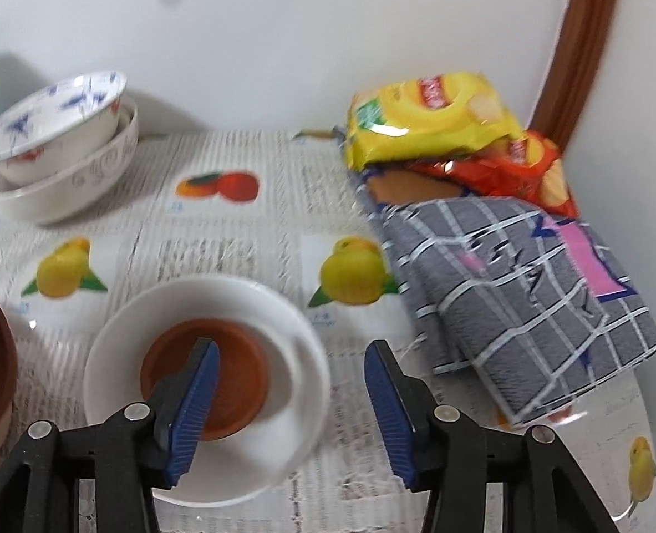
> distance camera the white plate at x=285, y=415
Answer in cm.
16.0
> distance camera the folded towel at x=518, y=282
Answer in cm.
24.6
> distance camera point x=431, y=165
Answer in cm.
34.5
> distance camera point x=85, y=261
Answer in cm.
23.2
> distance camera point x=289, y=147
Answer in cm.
37.7
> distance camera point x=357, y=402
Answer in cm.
20.4
